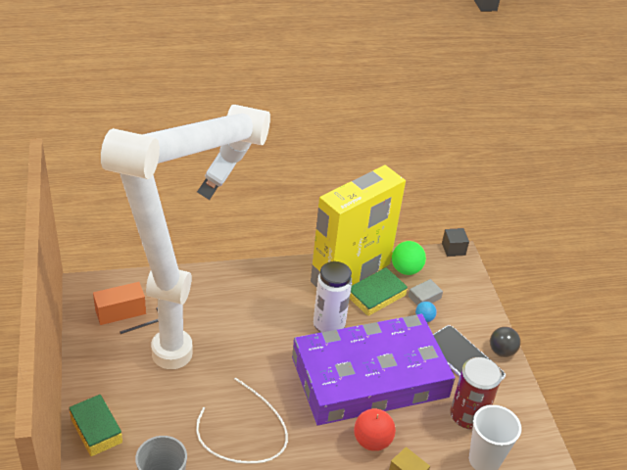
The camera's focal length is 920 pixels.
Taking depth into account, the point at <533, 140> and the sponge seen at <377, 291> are 6 feet apart.
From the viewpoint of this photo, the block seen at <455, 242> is 6 feet away.
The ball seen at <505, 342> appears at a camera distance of 5 feet.
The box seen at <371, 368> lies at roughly 5 feet from the camera.
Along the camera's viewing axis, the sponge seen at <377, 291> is 6 feet out.
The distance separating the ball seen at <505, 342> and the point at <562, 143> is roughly 7 feet.
